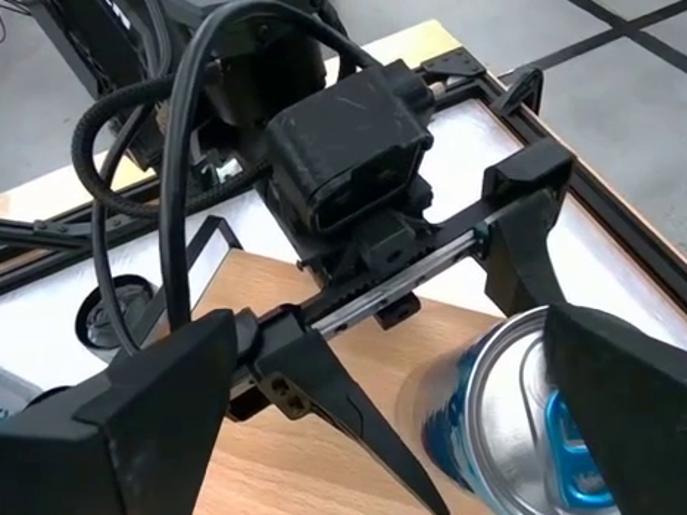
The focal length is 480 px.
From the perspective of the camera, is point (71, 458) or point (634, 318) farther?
point (634, 318)

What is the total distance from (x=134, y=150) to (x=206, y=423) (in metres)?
0.433

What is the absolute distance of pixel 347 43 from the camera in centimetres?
18.1

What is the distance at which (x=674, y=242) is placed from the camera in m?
1.344

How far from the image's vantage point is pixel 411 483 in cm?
16.2

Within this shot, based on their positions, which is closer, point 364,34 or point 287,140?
point 287,140

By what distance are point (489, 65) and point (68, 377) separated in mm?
1932

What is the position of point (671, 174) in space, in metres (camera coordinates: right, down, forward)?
(1.027, -0.260, 1.473)

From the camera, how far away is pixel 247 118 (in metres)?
0.209

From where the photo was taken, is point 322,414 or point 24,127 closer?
point 322,414

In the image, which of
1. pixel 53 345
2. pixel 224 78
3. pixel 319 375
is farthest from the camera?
pixel 53 345

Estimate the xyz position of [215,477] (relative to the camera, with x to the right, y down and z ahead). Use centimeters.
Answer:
(-6.5, 11.2, 24.2)

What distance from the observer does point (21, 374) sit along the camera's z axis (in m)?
0.484

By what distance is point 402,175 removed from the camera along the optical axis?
0.552 feet

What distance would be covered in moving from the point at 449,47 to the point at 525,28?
169.2 centimetres

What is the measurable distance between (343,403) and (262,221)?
1.270 ft

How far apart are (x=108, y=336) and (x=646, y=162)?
1698 millimetres

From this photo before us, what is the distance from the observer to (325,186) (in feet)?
0.473

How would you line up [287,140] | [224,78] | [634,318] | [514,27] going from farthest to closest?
[514,27] > [634,318] > [224,78] > [287,140]

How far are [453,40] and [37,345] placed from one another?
0.631 m

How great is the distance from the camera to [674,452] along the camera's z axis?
0.071m

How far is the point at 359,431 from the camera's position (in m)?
0.168

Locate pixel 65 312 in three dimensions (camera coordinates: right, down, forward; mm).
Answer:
(-305, 60, 519)
